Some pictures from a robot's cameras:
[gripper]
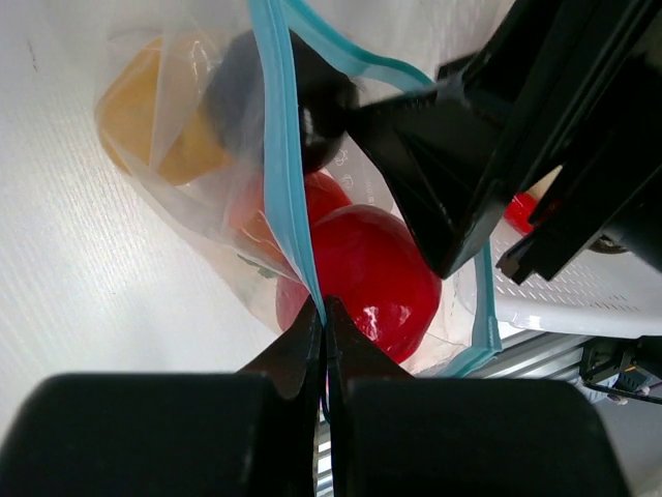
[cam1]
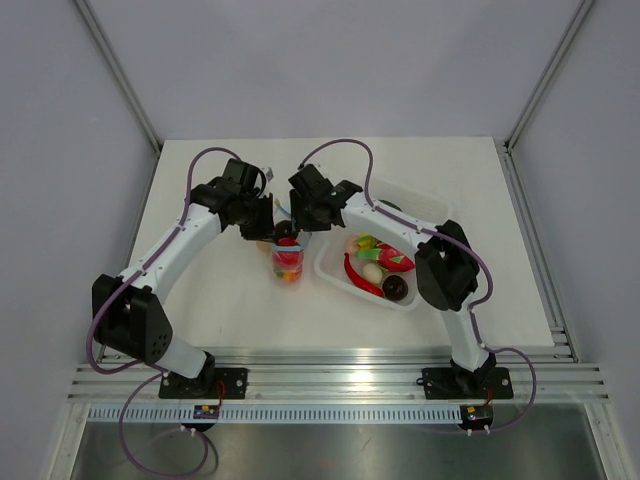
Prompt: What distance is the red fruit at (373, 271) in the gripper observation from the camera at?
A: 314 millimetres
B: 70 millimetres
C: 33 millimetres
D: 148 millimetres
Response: D

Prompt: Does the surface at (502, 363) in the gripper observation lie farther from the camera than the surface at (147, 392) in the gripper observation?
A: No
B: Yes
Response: B

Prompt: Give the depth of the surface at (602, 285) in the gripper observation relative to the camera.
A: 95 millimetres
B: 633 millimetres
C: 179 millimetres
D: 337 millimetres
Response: D

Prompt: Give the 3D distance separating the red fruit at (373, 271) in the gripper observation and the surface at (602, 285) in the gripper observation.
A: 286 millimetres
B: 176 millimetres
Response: A

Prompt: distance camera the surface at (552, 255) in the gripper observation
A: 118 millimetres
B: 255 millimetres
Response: A

